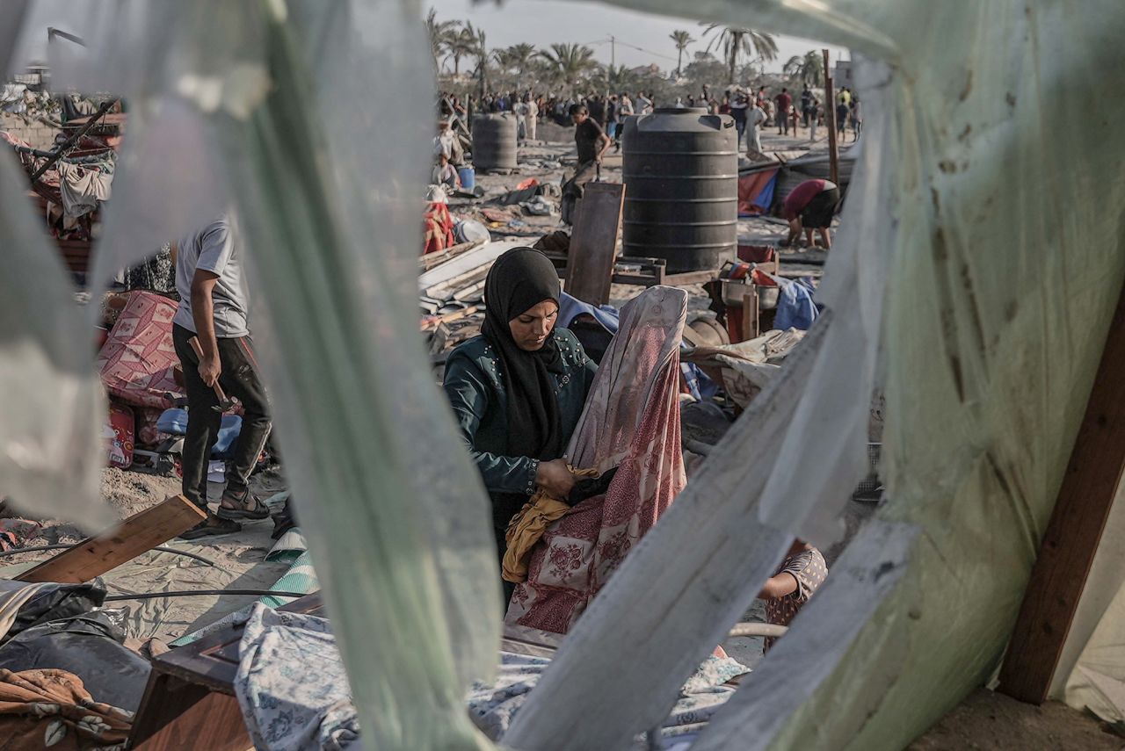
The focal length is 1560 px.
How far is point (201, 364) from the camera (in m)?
5.941
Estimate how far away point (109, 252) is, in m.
2.763
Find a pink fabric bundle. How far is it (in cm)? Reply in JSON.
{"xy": [625, 445], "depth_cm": 454.4}
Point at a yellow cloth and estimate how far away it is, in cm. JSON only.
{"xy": [533, 529], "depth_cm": 444.7}
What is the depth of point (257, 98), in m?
2.724
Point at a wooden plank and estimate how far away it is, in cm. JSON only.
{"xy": [119, 543], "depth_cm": 480.8}
